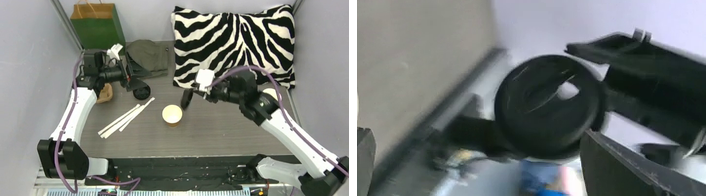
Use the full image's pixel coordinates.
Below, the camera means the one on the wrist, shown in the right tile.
Would the round black lid at x=550, y=109 remain out ahead of the end effector after it moves 13 centimeters forward? True or false?
Answer:
False
Operator question: is the round black lid at x=550, y=109 on the right of the gripper? True or false?
Answer:
True
